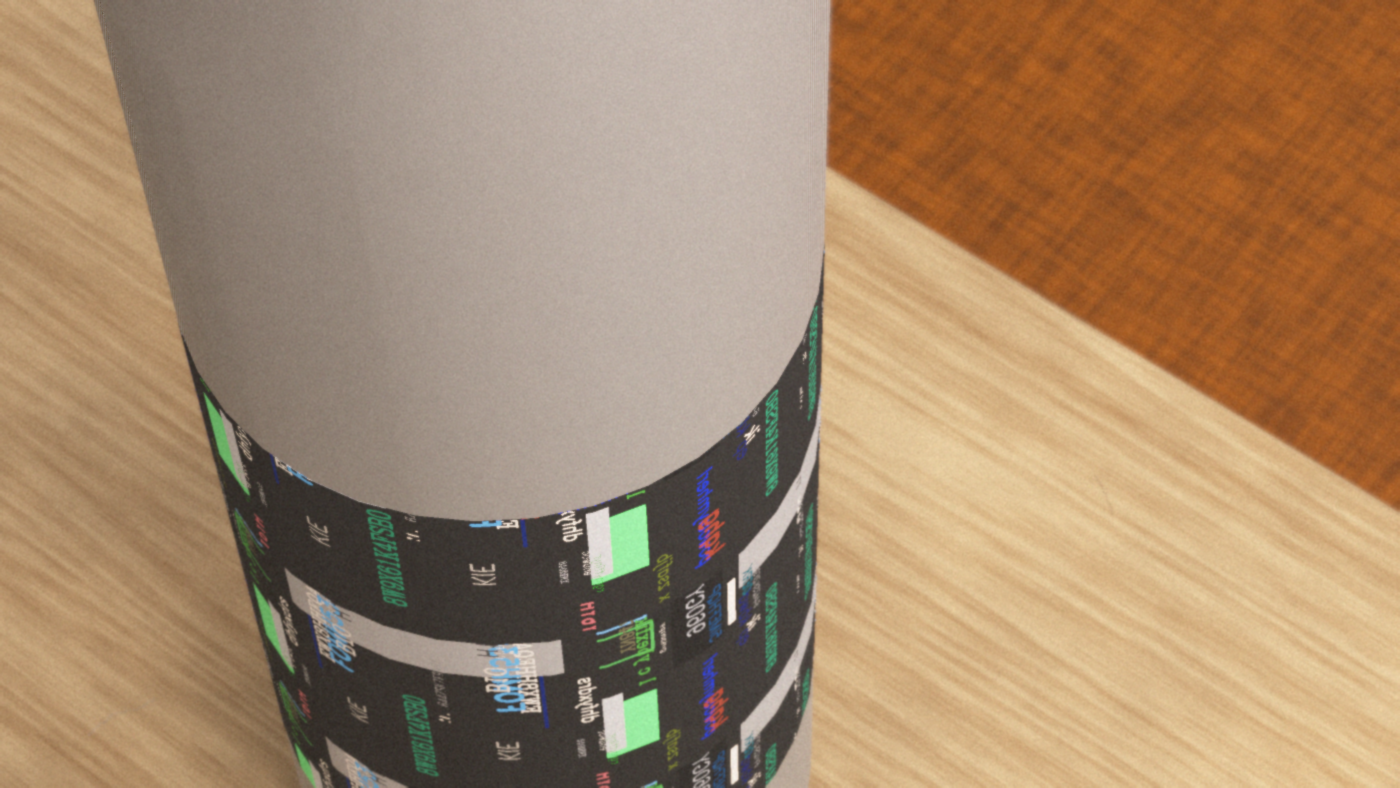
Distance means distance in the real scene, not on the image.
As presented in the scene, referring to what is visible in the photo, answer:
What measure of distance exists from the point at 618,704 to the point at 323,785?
72mm

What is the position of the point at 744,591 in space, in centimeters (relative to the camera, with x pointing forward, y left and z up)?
(47.2, -0.6, -2.8)

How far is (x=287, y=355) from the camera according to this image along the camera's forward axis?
40.6cm

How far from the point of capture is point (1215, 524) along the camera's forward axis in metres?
0.605

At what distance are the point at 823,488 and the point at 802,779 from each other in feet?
0.224

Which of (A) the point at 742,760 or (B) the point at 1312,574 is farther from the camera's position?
(B) the point at 1312,574

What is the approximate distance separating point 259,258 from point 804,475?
0.363 feet

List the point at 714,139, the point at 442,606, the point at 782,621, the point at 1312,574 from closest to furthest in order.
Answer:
the point at 714,139, the point at 442,606, the point at 782,621, the point at 1312,574

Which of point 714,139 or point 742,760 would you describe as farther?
point 742,760

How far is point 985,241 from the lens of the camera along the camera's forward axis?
54.45 inches

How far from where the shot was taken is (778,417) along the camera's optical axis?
0.445 metres

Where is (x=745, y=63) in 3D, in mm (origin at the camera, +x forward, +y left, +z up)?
(374, -5, 37)

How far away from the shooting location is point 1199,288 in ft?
4.490

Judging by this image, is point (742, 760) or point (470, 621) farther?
point (742, 760)

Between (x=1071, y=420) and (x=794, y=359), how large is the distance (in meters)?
0.185

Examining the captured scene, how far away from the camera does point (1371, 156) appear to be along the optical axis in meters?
1.403

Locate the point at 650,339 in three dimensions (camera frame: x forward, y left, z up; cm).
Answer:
(40.3, 0.6, 0.7)

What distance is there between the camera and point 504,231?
375 millimetres

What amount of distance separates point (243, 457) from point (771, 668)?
0.322 feet

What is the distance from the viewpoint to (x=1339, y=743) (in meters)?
0.580

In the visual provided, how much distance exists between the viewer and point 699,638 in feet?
1.547

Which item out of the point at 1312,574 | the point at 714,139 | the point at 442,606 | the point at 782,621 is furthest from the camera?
the point at 1312,574

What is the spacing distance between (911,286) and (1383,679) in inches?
4.58
